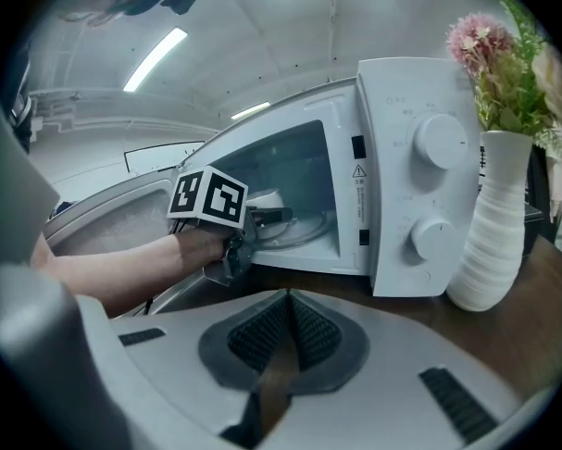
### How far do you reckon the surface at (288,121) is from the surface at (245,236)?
Approximately 155 mm.

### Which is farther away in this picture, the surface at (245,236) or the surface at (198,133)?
The surface at (198,133) lies farther out.

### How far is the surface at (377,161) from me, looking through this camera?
It's 93 mm away.

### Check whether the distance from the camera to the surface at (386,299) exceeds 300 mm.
no

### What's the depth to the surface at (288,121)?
133 mm from the camera.

